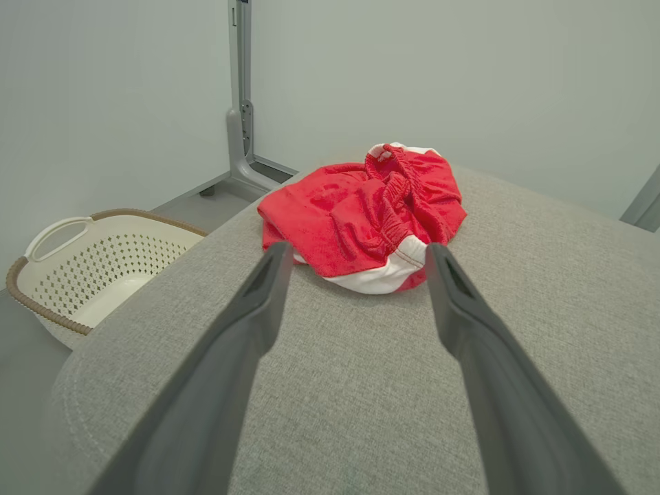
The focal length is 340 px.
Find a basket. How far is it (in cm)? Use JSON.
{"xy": [74, 282], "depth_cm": 56.4}
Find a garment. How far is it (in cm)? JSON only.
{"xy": [373, 201], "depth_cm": 28.2}
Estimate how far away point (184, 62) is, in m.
0.666
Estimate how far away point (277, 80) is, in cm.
87.6
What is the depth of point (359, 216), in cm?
27.5
